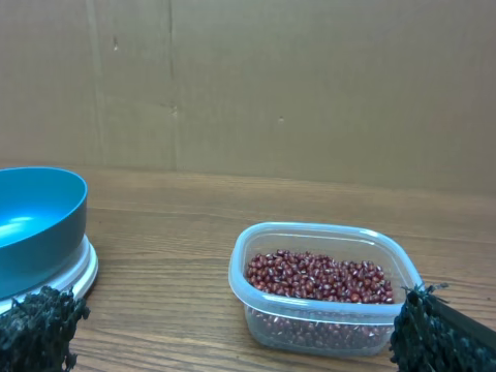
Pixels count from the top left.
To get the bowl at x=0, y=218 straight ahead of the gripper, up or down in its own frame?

It's down.

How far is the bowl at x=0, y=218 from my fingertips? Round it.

Around 15 in, I'd say.

